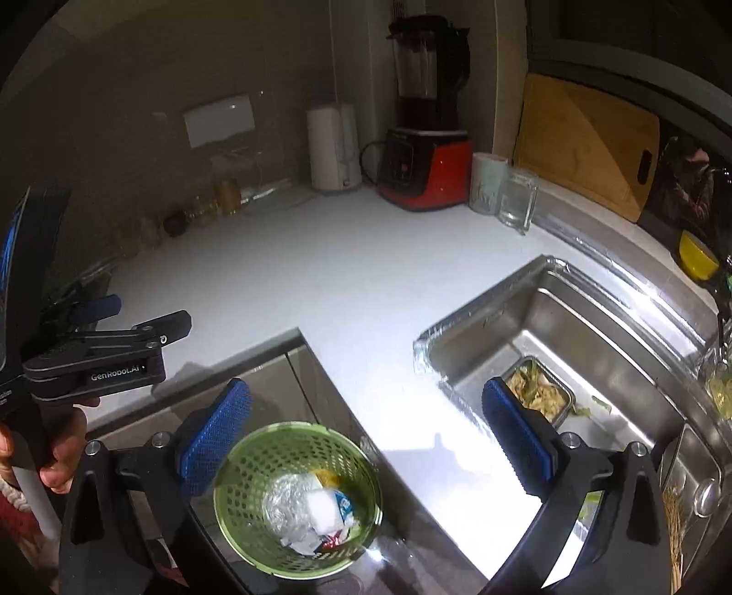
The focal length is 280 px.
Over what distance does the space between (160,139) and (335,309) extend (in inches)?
27.25

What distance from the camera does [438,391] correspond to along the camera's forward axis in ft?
0.980

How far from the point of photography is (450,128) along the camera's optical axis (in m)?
0.529

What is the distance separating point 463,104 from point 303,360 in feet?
2.396

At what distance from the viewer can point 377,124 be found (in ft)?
2.154

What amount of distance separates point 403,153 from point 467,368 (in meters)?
0.485

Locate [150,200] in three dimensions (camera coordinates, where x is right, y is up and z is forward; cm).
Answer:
(-61.4, 28.8, 59.8)

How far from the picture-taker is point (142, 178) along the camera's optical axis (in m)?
0.546

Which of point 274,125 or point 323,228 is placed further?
point 274,125

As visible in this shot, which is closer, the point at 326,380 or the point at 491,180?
the point at 326,380

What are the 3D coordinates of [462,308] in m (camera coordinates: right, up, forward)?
(0.140, -0.011, 0.392)

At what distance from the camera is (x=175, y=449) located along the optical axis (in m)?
0.067

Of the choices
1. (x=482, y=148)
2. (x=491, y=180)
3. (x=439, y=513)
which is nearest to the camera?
(x=439, y=513)

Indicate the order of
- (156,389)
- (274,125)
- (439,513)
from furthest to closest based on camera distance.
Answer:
(274,125) > (156,389) > (439,513)

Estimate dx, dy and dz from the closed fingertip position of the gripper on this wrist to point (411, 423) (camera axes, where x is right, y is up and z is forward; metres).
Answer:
(0.048, -0.091, 0.144)

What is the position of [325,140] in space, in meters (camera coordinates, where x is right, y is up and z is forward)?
(-0.101, 0.413, 0.640)

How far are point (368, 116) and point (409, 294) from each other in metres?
0.543

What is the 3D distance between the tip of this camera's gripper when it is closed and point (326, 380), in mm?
224

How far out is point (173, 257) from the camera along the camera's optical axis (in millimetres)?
568

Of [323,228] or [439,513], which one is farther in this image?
[323,228]

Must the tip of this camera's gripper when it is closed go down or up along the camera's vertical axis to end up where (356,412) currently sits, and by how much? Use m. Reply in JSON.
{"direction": "down", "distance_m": 0.083}

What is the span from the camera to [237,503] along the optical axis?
1.187 ft

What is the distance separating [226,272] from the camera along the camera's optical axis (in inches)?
19.54

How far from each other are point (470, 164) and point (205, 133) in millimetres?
684

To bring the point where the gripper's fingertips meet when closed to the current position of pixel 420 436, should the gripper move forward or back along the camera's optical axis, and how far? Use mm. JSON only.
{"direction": "forward", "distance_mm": 133}

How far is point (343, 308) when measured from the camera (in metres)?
0.406

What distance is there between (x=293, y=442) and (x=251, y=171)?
0.733m
